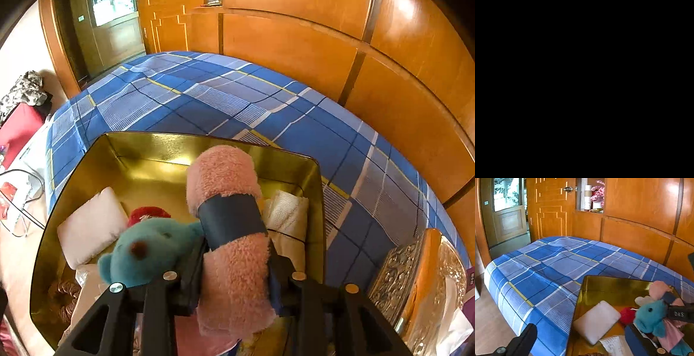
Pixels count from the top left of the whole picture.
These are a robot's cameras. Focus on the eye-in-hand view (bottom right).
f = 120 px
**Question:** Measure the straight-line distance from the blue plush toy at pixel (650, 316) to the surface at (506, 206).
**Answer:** Looks like 3764 millimeters.

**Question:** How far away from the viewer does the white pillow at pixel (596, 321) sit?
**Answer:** Somewhere near 222 millimeters.

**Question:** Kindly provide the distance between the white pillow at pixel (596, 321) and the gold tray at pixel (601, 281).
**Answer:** Around 126 millimeters, point to point.

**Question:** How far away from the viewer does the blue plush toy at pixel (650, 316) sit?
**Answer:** 180 millimeters from the camera.

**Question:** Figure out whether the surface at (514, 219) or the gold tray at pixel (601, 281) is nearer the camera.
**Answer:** That's the gold tray at pixel (601, 281).

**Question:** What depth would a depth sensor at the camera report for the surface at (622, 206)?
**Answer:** Around 565 millimeters.

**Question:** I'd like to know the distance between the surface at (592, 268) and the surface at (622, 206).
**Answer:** Close to 380 millimeters.

